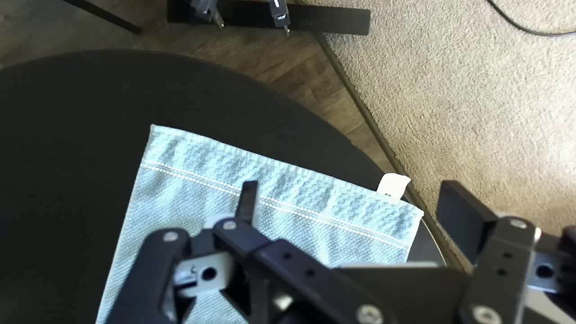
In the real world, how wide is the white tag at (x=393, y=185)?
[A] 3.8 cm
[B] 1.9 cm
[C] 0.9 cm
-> A
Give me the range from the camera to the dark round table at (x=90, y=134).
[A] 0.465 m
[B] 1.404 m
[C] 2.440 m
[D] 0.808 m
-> A
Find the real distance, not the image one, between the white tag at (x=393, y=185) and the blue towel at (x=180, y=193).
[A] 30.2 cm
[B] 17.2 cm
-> A
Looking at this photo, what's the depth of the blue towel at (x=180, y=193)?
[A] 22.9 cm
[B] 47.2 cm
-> B
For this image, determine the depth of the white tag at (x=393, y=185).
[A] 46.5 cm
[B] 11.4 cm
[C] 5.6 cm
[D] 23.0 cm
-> A
